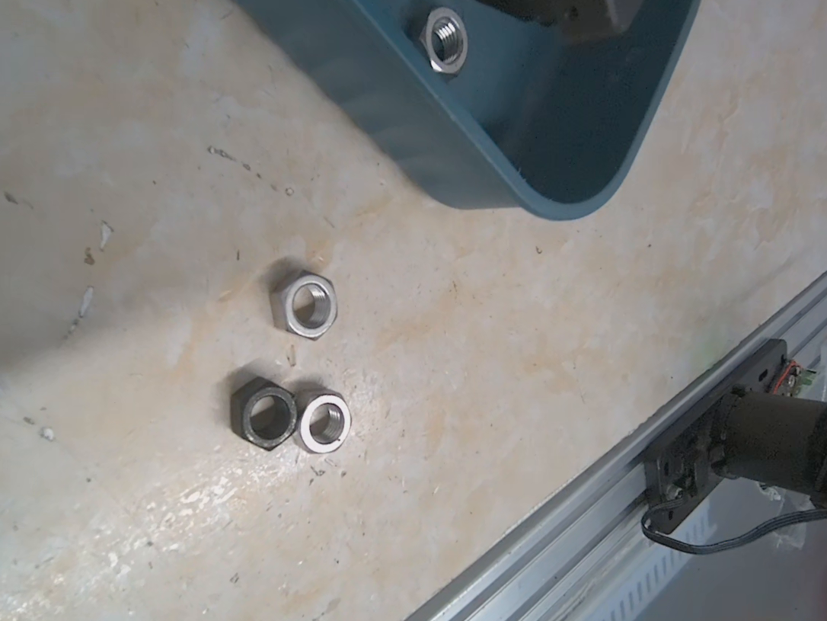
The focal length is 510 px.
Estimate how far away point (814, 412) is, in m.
0.348
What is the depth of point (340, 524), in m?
0.237
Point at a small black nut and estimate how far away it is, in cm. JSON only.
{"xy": [263, 424], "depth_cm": 20.5}
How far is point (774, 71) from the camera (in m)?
0.385
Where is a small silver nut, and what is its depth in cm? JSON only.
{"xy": [304, 300], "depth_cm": 21.1}
